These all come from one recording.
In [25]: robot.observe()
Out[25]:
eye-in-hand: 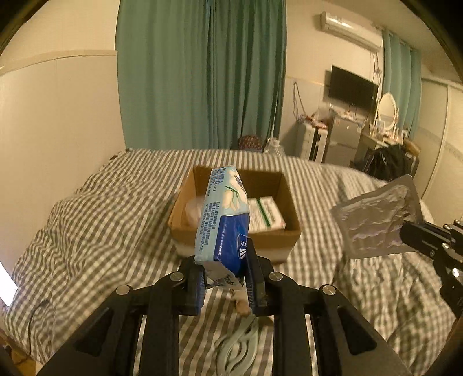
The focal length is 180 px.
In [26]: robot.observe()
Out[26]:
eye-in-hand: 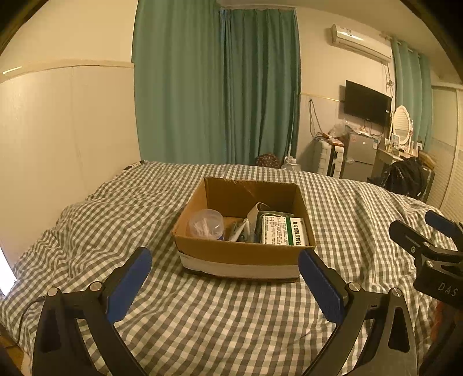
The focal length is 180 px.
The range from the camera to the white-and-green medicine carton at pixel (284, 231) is 278 millimetres.
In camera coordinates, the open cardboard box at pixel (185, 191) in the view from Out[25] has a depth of 358 millimetres.
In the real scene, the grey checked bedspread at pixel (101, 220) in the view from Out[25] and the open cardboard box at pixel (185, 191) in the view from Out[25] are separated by 217 millimetres, point to point.
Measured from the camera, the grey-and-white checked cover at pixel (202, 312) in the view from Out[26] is 236 millimetres away.
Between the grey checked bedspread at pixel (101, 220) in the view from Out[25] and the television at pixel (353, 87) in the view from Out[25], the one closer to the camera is the grey checked bedspread.
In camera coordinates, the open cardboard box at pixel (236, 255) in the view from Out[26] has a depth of 253 millimetres.
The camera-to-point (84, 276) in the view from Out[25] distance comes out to 228 millimetres.
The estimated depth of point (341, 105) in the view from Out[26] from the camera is 1619 millimetres.
